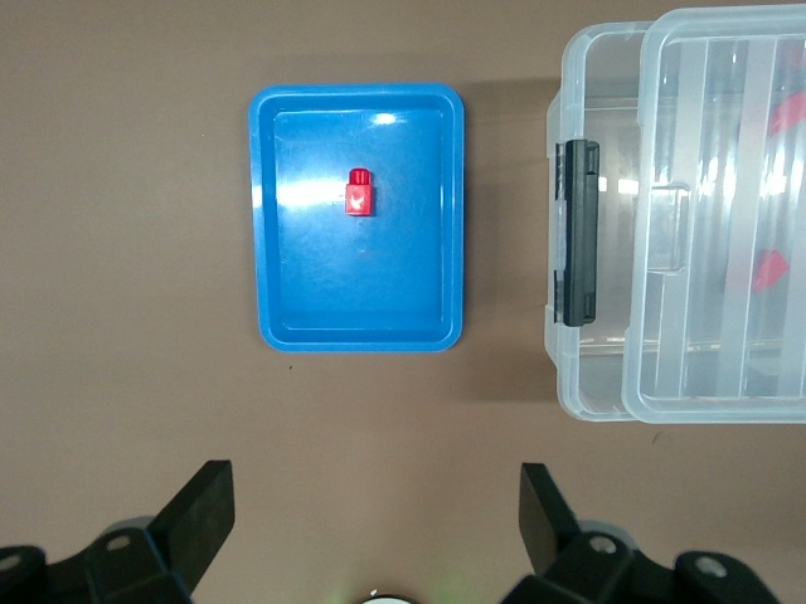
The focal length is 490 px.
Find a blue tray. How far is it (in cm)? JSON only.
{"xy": [359, 283], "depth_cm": 65.4}
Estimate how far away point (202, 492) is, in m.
0.13
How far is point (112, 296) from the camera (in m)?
0.66
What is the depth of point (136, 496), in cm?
71.0
